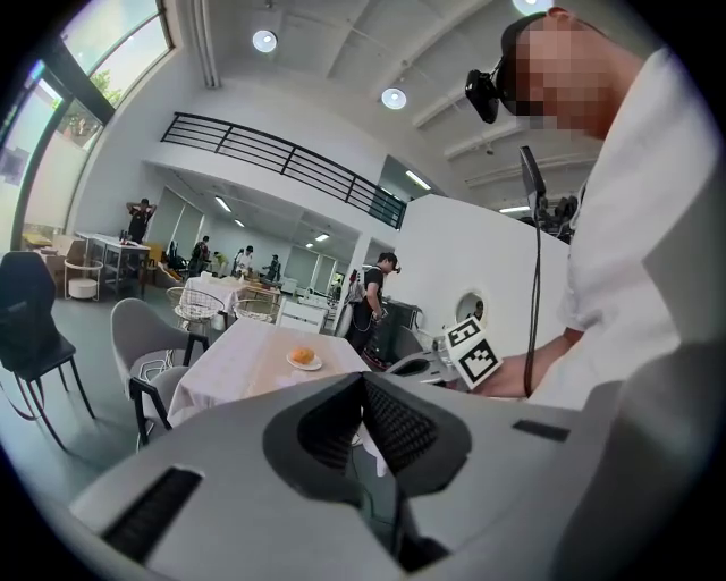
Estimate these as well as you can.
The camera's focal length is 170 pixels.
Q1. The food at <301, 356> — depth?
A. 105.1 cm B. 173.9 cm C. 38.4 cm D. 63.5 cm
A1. D.

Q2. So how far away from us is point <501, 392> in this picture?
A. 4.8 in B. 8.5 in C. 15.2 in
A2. B.

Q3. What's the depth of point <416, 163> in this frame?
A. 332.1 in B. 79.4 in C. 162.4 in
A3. C.

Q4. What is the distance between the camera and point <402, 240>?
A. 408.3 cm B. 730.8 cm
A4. A.

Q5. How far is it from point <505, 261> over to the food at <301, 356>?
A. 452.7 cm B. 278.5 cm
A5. B.

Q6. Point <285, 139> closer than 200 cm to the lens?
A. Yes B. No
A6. B.

